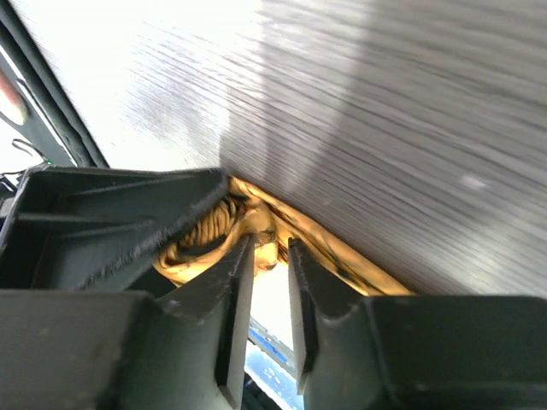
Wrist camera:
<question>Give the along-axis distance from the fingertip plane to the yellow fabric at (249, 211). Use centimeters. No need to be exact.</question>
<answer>1</answer>
